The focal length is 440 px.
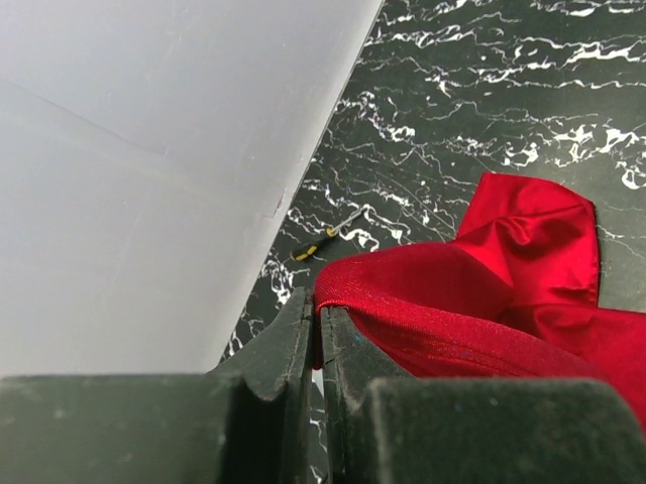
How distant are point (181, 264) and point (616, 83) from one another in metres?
0.661

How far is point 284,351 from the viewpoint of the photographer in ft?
0.298

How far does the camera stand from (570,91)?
1.643ft

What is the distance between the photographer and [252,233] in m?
0.811

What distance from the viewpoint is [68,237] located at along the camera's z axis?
628 millimetres

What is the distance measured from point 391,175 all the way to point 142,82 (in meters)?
0.384

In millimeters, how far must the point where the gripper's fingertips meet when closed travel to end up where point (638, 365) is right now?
363

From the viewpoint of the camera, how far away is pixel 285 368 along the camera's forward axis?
81 millimetres

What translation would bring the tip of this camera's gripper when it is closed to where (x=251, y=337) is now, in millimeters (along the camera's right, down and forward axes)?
(-126, 152, 634)

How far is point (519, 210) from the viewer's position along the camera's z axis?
50.3 cm

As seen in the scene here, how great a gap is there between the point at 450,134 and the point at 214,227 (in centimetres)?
41.8

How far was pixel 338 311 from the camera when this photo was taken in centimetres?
12.0

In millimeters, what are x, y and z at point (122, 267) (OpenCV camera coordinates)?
(-318, 41, 691)

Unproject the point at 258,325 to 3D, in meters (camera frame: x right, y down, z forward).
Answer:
(-0.114, 0.148, 0.776)

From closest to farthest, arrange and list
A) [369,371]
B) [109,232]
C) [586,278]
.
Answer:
[369,371] < [586,278] < [109,232]

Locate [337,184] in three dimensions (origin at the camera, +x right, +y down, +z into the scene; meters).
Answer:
(0.024, -0.097, 0.732)

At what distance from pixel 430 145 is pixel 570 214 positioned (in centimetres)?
22.4

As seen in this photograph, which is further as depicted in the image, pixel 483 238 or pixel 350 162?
pixel 350 162

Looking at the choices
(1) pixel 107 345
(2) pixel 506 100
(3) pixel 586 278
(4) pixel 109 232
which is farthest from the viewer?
(1) pixel 107 345

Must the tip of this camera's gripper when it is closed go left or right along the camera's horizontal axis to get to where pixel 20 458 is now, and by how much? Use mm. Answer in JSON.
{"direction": "left", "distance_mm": 19}

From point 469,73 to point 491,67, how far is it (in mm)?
31

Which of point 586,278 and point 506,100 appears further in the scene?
point 506,100

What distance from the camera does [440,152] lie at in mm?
605

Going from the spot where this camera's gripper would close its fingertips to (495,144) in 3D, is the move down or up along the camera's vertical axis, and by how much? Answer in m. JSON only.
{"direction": "up", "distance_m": 0.142}

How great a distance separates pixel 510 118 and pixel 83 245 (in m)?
0.620

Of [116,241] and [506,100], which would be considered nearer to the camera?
[506,100]

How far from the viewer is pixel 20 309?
617 millimetres
